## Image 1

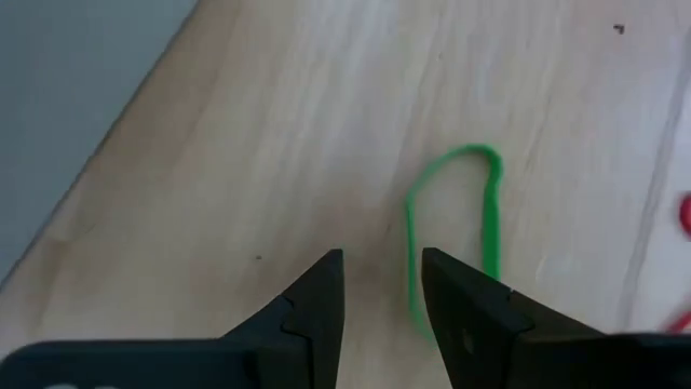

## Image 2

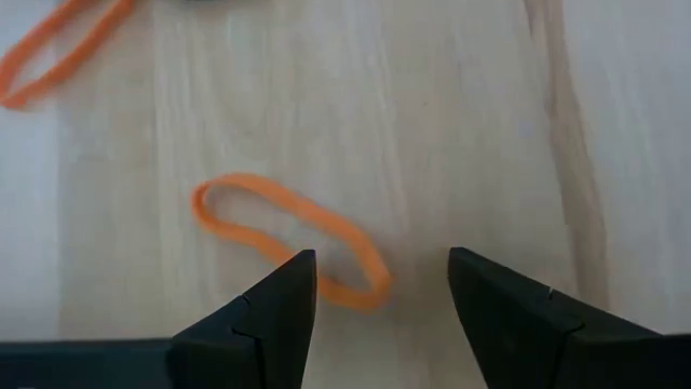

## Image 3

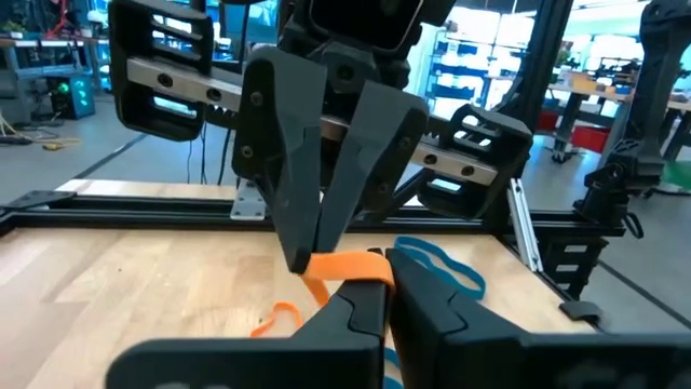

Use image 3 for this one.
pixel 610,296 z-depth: 191.5 cm.
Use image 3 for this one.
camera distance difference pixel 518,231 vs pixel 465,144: 37.5 cm.
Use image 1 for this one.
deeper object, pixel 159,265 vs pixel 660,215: Pixel 660,215.
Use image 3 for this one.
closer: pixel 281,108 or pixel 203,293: Pixel 281,108.
